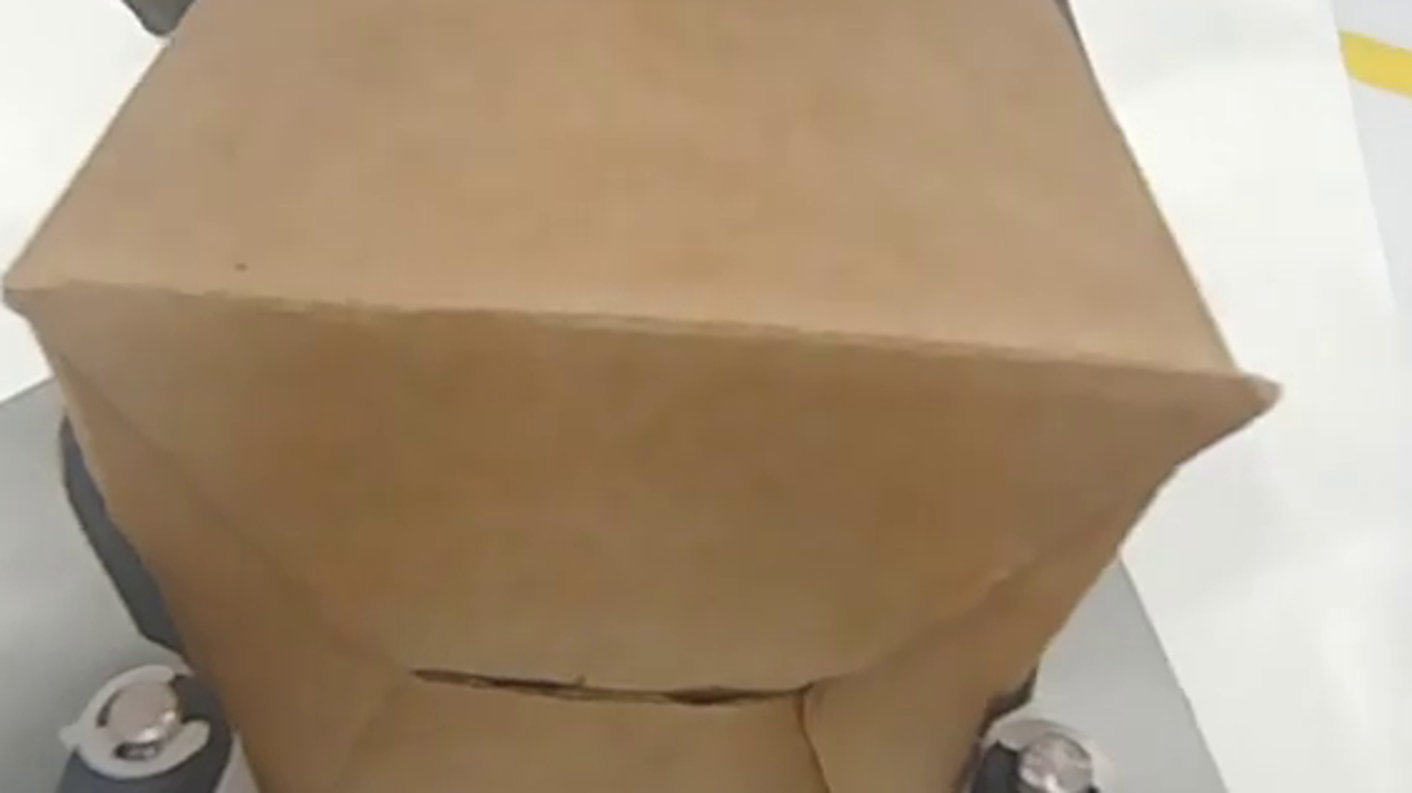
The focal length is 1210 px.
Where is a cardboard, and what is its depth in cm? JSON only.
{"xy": [614, 368], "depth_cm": 7.6}
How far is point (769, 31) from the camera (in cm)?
10.1
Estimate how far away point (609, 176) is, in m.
0.08
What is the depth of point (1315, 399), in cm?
37.6
